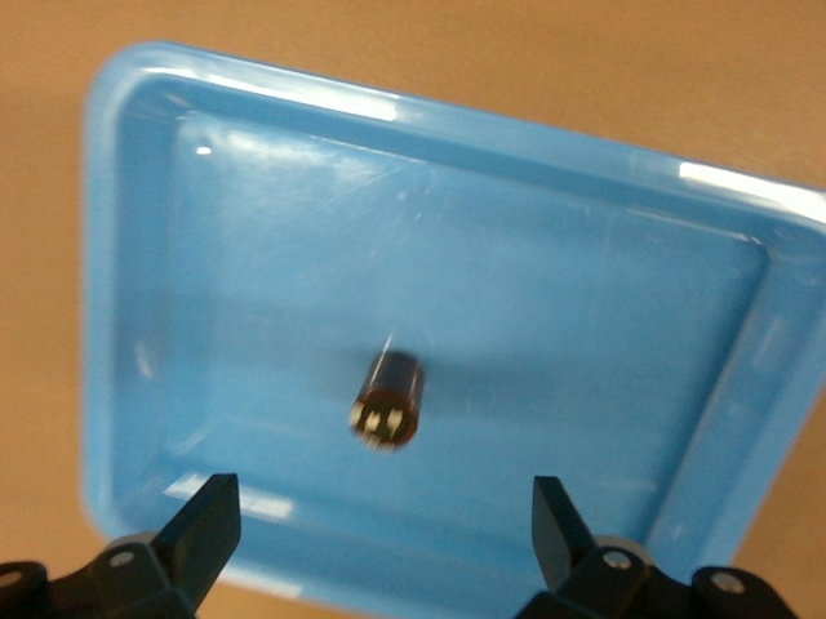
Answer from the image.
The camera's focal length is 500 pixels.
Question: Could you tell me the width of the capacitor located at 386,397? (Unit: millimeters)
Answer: I'd put it at 28 mm.

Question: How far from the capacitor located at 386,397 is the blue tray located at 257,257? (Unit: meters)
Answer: Just about 0.098 m.

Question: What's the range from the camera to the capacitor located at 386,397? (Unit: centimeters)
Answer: The capacitor located at 386,397 sits about 21.6 cm away.

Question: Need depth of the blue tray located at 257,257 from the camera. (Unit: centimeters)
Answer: Approximately 24.8 cm.

